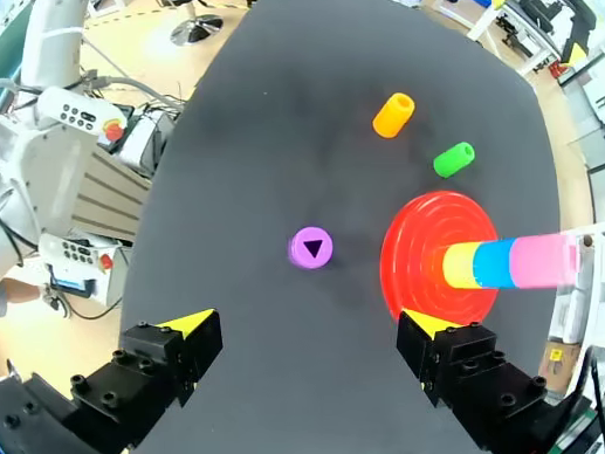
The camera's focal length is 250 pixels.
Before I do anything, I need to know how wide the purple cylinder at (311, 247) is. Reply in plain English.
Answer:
Probably around 3.4 cm.
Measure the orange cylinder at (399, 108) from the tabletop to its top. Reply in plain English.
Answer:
I'd say 5.3 cm.
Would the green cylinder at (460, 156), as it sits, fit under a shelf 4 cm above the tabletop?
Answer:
no
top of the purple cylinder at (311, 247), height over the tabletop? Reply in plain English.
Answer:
It reaches 5.4 cm.
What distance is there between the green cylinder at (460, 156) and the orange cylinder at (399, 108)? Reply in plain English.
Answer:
Approximately 8.6 cm.
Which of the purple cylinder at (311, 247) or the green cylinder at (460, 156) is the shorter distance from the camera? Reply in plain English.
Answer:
Pretty sure it's the purple cylinder.
